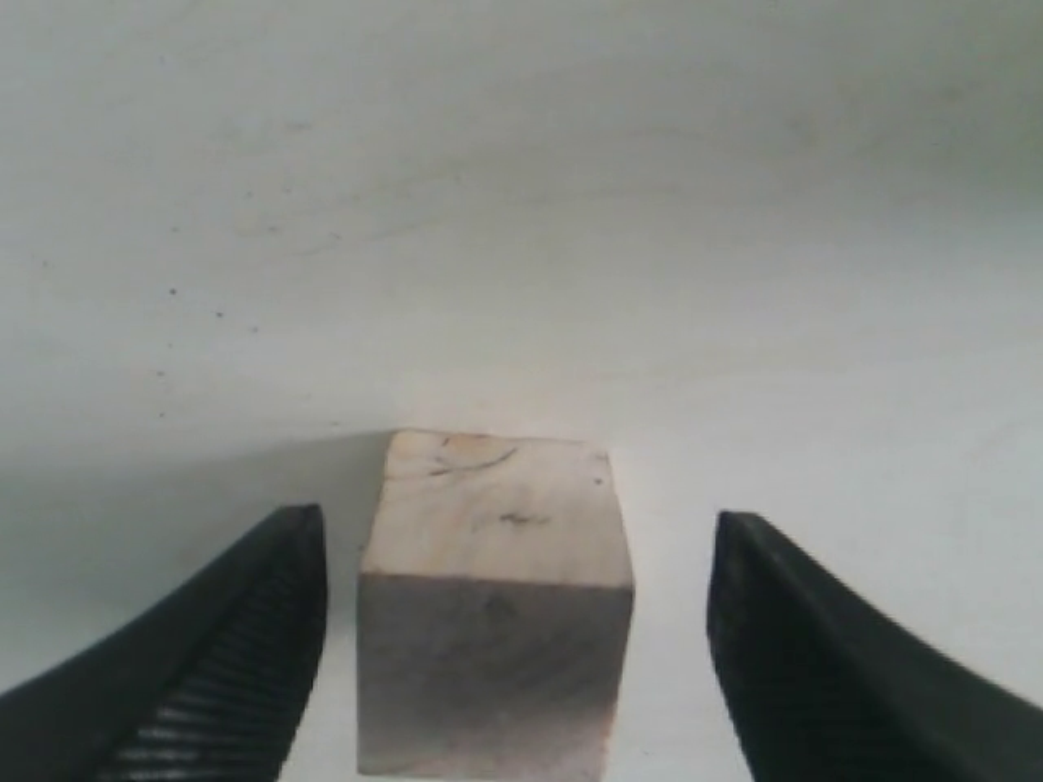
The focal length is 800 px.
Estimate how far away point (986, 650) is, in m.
0.17
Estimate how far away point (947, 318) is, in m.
0.14
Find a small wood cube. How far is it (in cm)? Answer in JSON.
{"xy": [497, 577], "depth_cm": 10.9}
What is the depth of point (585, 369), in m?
0.14
